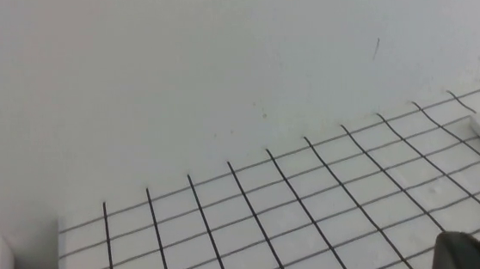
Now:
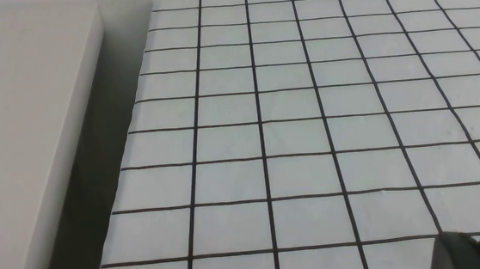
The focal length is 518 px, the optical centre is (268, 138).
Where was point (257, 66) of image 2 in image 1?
out of view
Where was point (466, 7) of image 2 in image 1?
[345, 157]
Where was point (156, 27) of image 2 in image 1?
[65, 250]
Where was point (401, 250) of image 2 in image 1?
out of view
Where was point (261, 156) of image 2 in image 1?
out of view
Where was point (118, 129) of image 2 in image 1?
out of view
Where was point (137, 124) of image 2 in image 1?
out of view
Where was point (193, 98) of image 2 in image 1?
out of view
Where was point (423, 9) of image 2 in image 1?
[309, 168]
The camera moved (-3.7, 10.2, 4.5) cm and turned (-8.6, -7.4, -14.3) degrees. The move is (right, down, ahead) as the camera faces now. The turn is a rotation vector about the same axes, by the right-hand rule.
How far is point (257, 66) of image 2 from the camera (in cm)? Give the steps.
In image 1: out of view, so can't triangulate
Depth by eye: about 47.5 cm
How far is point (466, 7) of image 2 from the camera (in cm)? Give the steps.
In image 1: (345, 157)
Lens distortion: small
Without the rotation = (345, 157) rotated by (8.6, 7.4, 14.3) degrees = (417, 107)
Shift in y = 107 - 7 = 100 px
Pixels from centre = 107 - 138 = -31 px
Depth = (focal length * move down - pixels from centre * move ahead) / shift = (518 * 10.2 - (-31) * 4.5) / 100 = (5283.6 - (-139.5)) / 100 = 5423.1 / 100 = 54.2 cm
